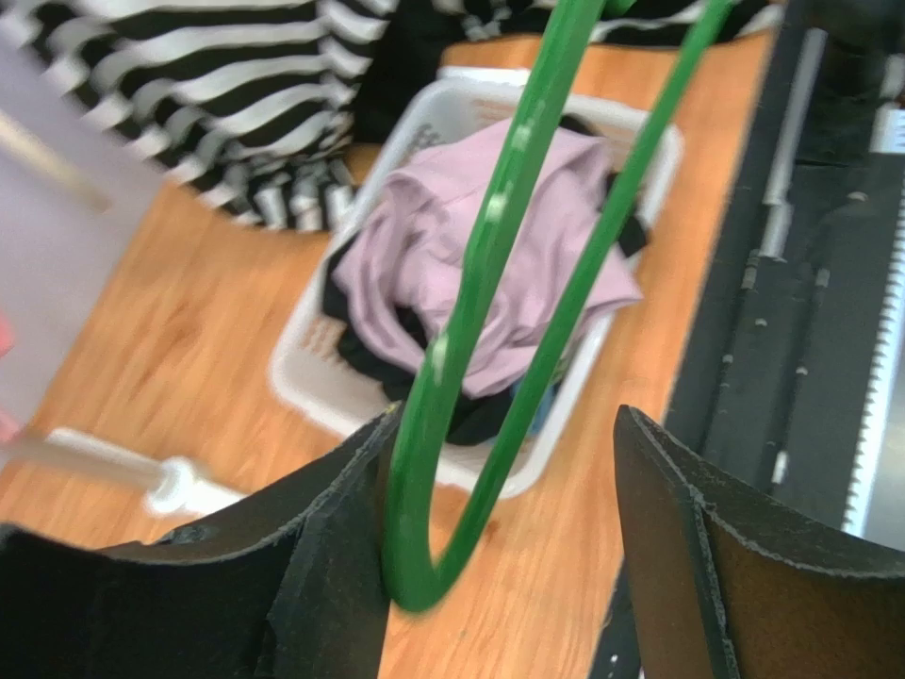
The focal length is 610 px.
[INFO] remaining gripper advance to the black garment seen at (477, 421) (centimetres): 18
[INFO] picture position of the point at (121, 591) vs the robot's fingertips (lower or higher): lower
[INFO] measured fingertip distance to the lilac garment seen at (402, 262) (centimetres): 37
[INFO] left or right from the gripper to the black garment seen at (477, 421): left
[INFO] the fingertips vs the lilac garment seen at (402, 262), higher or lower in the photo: lower
